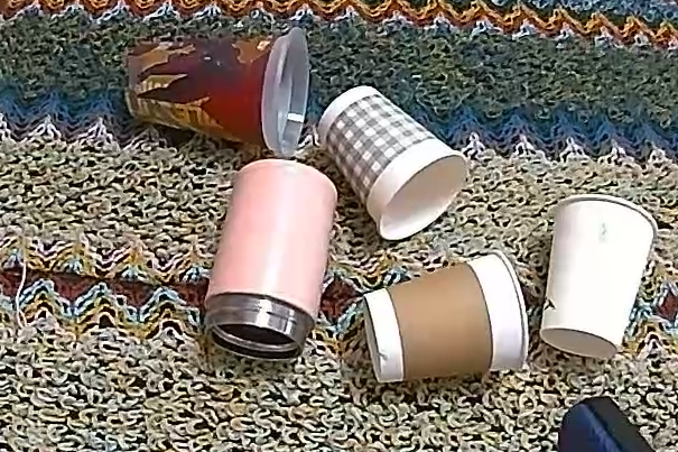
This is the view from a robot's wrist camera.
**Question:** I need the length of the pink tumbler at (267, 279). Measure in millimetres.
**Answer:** Probably 117 millimetres.

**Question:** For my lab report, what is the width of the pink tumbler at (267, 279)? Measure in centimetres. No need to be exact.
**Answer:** 6 centimetres, roughly.

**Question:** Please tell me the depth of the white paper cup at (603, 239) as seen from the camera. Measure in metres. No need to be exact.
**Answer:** Somewhere near 0.39 metres.

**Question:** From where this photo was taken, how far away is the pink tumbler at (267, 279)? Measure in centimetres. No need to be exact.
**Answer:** The camera is 37 centimetres from the pink tumbler at (267, 279).

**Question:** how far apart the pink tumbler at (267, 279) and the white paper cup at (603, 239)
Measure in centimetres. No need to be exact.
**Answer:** roughly 21 centimetres

